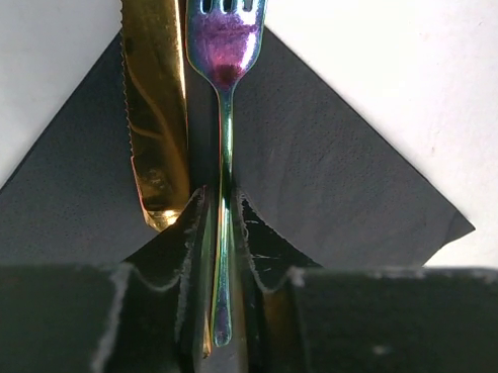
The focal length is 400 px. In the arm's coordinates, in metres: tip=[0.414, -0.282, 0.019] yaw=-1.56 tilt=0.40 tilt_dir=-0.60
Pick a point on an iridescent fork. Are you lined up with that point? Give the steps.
Iridescent fork: at (226, 54)
Going straight down, the gripper lands at: (217, 191)
Gap right in the image ≈ 0.004 m
Gap up in the image ≈ 0.054 m
Image right, in the arm's axes = (cos(yaw), sin(yaw)) = (cos(-1.56), sin(-1.56)) = (0.011, -1.000)
Image up, in the arm's axes = (-sin(yaw), cos(yaw)) = (1.000, 0.011)
Move = gap right × image right + gap up × image up = 0.004 × (0.011, -1.000) + 0.054 × (1.000, 0.011) = (0.054, -0.003) m
New position = tip + move = (0.414, -0.282) + (0.054, -0.003) = (0.468, -0.285) m
Length of the move = √(0.054² + (-0.003)²) = 0.054 m
Lined up (within 0.02 m)? 0.054 ≥ 0.02, so no
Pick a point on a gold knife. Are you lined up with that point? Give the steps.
Gold knife: at (153, 86)
Going straight down, the gripper lands at: (217, 191)
Gap right in the image ≈ -0.020 m
Gap up in the image ≈ 0.045 m
Image right, in the arm's axes = (cos(yaw), sin(yaw)) = (cos(-1.56), sin(-1.56)) = (0.011, -1.000)
Image up, in the arm's axes = (-sin(yaw), cos(yaw)) = (1.000, 0.011)
Move = gap right × image right + gap up × image up = -0.020 × (0.011, -1.000) + 0.045 × (1.000, 0.011) = (0.045, 0.020) m
New position = tip + move = (0.414, -0.282) + (0.045, 0.020) = (0.459, -0.262) m
Length of the move = √(0.045² + 0.020²) = 0.049 m
Lined up (within 0.02 m)? 0.049 ≥ 0.02, so no
